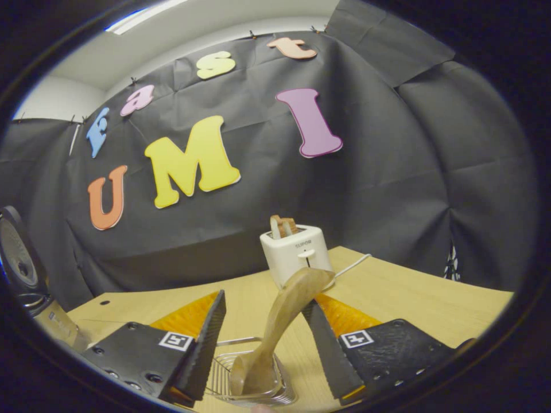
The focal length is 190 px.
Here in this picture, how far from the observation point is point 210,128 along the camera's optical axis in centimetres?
61.2

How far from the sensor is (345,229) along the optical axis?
610mm

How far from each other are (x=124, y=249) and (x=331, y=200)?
2.820ft

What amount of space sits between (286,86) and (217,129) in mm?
327

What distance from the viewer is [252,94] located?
0.61 m

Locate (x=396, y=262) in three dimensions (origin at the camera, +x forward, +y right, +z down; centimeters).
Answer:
(55.8, 44.8, 21.4)

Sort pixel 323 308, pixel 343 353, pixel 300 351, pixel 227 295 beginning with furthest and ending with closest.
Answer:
pixel 227 295 → pixel 300 351 → pixel 323 308 → pixel 343 353

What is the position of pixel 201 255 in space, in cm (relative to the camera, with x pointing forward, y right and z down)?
(59.5, -25.4, 18.9)

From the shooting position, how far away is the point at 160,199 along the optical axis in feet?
2.01

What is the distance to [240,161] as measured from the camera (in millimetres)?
593

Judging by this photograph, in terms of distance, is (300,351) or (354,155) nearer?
(300,351)

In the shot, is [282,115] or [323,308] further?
[282,115]

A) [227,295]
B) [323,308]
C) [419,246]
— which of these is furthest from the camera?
[419,246]

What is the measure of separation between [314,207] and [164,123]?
73.2 centimetres

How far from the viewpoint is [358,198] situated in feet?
1.93

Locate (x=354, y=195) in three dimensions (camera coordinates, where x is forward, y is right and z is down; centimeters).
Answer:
(58.8, 26.2, -4.7)

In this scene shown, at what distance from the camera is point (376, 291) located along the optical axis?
0.30 m

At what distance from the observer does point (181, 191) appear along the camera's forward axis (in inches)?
23.92

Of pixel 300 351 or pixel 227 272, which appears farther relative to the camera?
pixel 227 272

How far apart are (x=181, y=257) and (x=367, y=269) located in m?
0.60

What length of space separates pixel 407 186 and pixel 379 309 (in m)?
0.50

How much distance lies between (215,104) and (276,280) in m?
0.75

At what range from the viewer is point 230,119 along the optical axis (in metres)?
0.61
